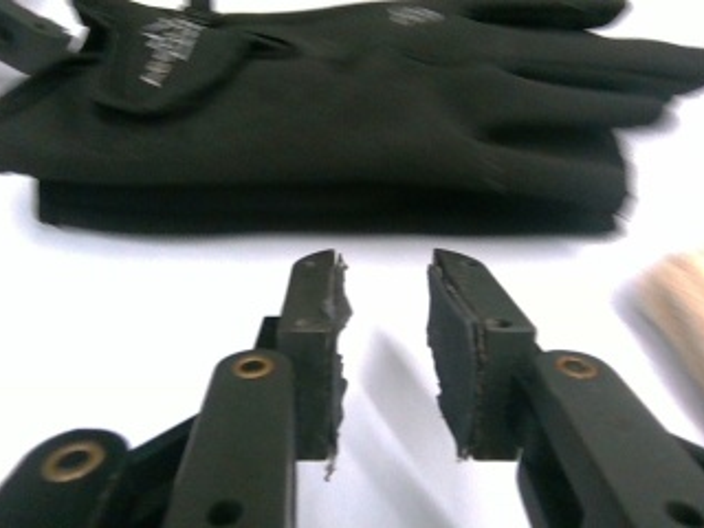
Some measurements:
Question: Between point <599, 245> and point <174, 304>, what's the distance in millimetres?
Answer: Best guess: 129 mm.

Question: Give me the depth of point <634, 238>. Give it in millimetres.
Answer: That's 150 mm.

Question: Next, the distance between point <634, 238> and point <34, 361>. Give it in millimetres.
Answer: Close to 179 mm.

